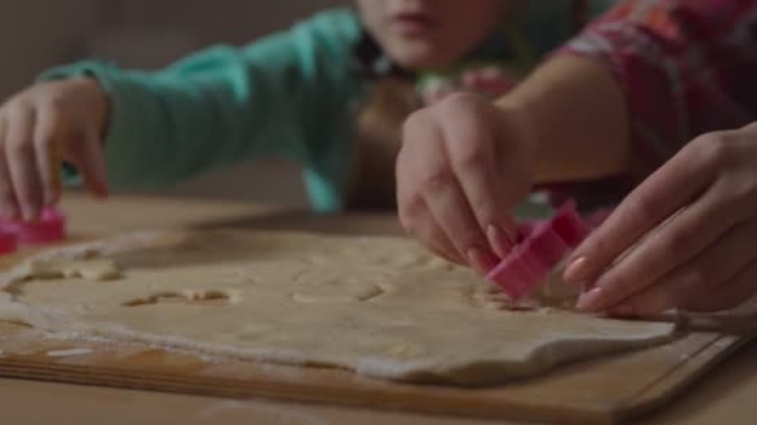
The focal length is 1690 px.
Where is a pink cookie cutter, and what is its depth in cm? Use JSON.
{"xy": [540, 252], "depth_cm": 86.1}
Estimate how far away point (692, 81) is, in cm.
114.9
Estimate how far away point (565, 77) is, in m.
1.08
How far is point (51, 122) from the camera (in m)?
1.13
